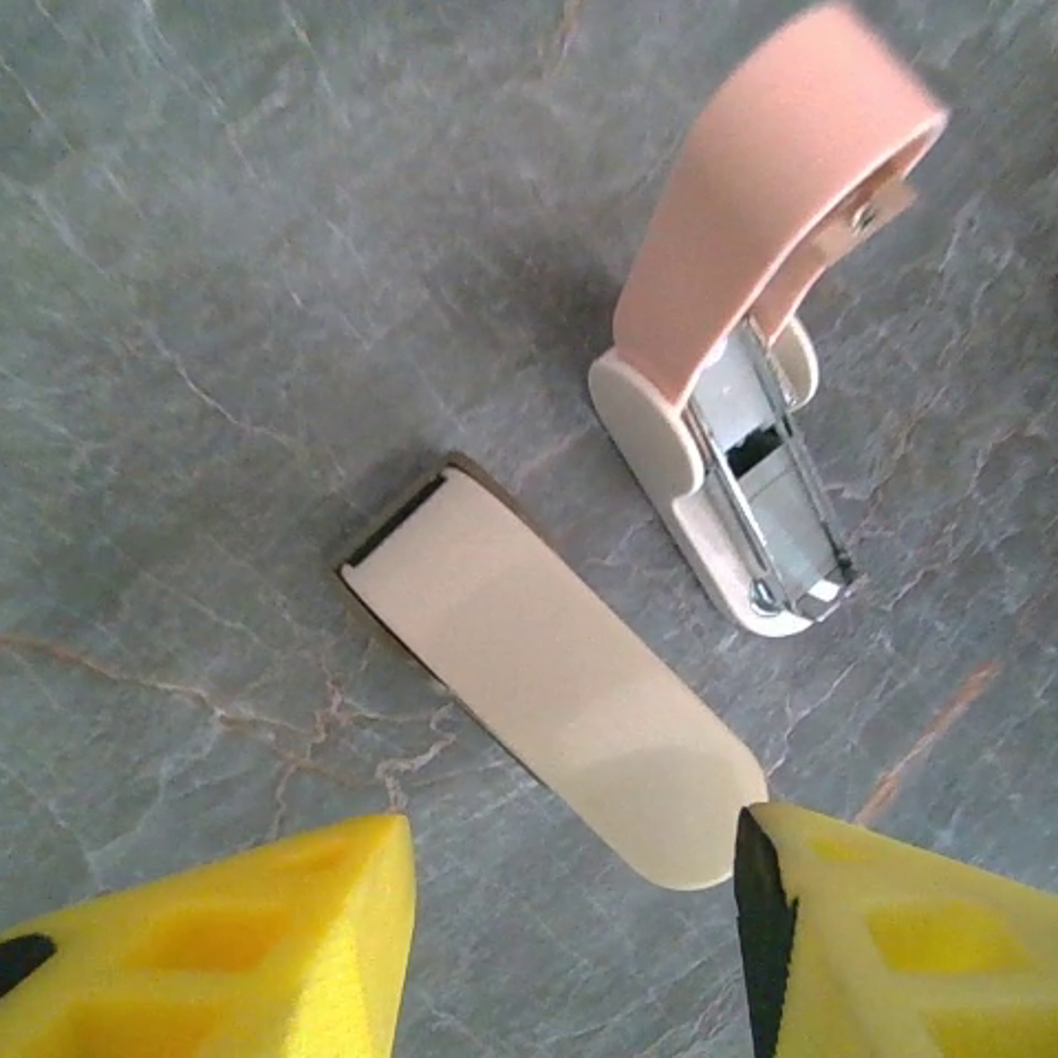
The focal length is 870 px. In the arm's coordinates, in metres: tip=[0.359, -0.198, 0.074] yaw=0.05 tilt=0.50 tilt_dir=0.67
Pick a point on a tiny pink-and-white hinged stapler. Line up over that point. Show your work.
Tiny pink-and-white hinged stapler: at (805, 144)
Spot straight below the gripper: (508, 774)
Gap right in the picture ≈ 0.019 m
Gap up in the picture ≈ 0.071 m
Picture right, in the arm's axes = (cos(yaw), sin(yaw)) = (cos(0.05), sin(0.05)) = (0.999, 0.050)
Picture up, in the arm's axes = (-sin(yaw), cos(yaw)) = (-0.050, 0.999)
Move = gap right · picture right + gap up · picture up = 0.019 · (0.999, 0.050) + 0.071 · (-0.050, 0.999) = (0.015, 0.072) m
New position = tip + move = (0.359, -0.198) + (0.015, 0.072) = (0.374, -0.126) m
Distance to move = √(0.015² + 0.072²) = 0.074 m
Lined up before moving (within 0.02 m)? 0.074 ≥ 0.02, so no
